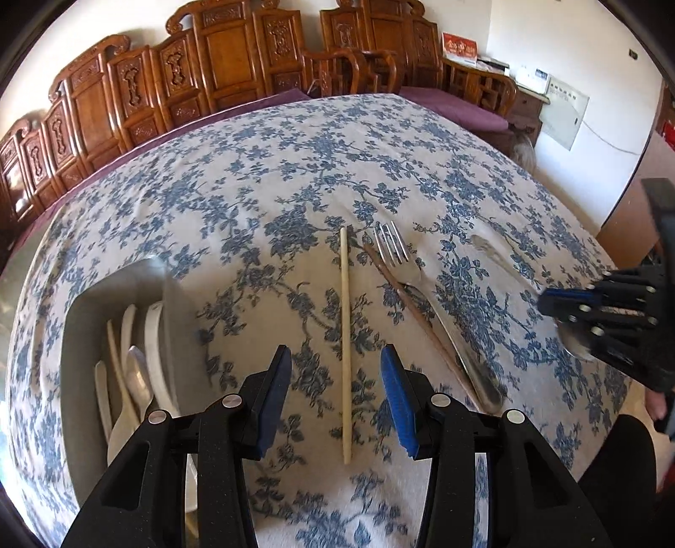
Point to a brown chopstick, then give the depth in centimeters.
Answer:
(429, 331), 18.2 centimeters

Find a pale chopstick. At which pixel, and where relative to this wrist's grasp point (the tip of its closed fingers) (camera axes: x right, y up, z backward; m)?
[346,337], offset (0.007, -0.001, -0.049)

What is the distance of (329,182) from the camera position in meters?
0.29

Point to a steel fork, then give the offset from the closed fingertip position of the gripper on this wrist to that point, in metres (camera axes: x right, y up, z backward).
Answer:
(409,272), offset (0.061, 0.047, -0.082)

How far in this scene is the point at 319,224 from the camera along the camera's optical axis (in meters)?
0.25

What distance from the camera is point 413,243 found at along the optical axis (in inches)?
9.19

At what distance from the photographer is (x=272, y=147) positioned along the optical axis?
0.36m

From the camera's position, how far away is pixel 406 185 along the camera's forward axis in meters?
0.29

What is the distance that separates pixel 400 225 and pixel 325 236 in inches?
2.94

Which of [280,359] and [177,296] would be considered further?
[177,296]

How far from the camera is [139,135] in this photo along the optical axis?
77.4 centimetres

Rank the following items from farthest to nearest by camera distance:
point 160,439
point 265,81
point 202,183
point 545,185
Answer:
point 545,185
point 265,81
point 202,183
point 160,439

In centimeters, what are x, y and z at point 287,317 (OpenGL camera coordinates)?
(-3.7, -2.3, -19.2)

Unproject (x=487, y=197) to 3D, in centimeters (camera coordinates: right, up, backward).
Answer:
(19.5, 11.7, -28.4)

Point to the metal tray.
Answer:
(85,304)

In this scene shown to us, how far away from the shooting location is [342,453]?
5.41 inches

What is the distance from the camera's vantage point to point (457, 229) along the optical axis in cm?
24.6

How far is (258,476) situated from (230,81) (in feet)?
4.29

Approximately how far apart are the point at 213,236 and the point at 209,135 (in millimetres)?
332

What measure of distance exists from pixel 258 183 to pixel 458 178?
0.26m

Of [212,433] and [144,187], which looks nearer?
[212,433]
